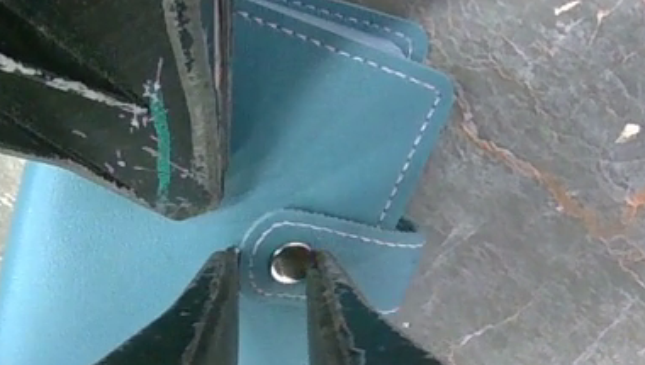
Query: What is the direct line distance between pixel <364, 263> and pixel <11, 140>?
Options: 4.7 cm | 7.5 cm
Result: 7.5 cm
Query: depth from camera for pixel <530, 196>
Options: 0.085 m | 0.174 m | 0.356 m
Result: 0.174 m
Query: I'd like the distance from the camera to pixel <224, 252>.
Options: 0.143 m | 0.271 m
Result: 0.143 m
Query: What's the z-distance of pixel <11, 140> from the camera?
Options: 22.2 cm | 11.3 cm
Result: 11.3 cm
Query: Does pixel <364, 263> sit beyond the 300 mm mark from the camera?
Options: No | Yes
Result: No
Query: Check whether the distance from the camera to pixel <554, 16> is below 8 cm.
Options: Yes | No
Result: No
